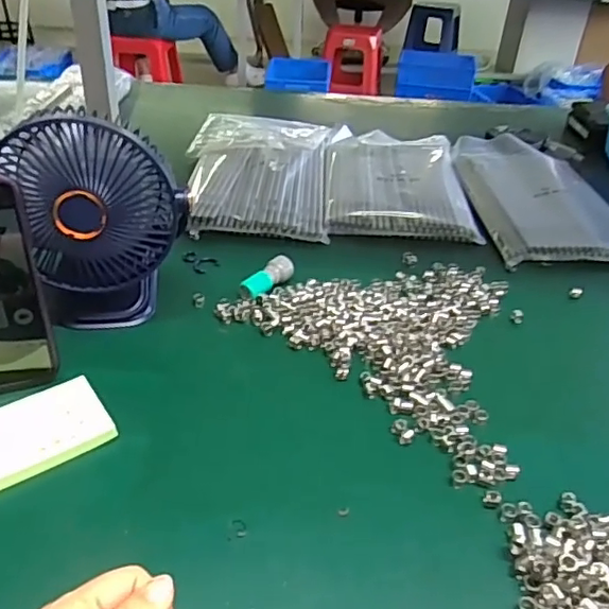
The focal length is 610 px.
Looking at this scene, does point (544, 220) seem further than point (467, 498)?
Yes

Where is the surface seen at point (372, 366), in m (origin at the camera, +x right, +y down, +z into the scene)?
(0.058, 0.053, 0.517)

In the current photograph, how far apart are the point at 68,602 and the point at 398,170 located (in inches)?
27.35

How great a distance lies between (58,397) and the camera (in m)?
0.464

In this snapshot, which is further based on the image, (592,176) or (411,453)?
(592,176)

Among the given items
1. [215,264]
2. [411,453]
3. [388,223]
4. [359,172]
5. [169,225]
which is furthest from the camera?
[359,172]

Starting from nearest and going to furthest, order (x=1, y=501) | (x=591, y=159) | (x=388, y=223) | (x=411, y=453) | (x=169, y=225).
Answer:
1. (x=1, y=501)
2. (x=411, y=453)
3. (x=169, y=225)
4. (x=388, y=223)
5. (x=591, y=159)

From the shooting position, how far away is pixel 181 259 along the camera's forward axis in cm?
65.7

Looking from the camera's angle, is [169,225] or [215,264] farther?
[215,264]

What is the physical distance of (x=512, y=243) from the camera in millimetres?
700

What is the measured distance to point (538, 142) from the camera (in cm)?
98.9

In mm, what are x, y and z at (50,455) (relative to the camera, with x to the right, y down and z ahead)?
(-176, 105, 420)

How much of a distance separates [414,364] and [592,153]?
0.723m

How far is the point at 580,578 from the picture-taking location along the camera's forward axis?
354mm

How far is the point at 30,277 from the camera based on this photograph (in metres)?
0.450

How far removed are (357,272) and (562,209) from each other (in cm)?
30.6

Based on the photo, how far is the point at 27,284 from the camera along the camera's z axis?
451mm

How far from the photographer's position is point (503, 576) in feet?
1.229

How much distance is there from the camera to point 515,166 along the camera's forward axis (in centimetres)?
86.0

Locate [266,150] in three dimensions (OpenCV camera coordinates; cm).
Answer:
(-5.4, -22.1, 86.9)

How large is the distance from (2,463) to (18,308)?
115 mm

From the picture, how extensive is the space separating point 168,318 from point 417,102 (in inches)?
31.32

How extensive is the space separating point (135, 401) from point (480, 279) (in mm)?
373
